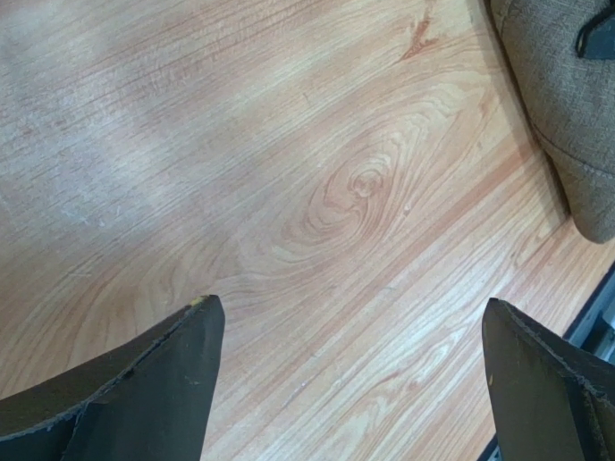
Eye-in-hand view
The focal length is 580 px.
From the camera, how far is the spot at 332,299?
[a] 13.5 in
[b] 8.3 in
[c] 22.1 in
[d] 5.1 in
b
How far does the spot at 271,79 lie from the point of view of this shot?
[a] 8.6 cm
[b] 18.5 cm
b
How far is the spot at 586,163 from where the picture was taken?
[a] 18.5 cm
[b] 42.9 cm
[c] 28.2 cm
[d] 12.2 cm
c
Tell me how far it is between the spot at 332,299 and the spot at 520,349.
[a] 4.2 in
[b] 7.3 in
a
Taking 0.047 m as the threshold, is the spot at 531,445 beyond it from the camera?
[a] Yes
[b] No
a
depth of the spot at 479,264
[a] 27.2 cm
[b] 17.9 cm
a
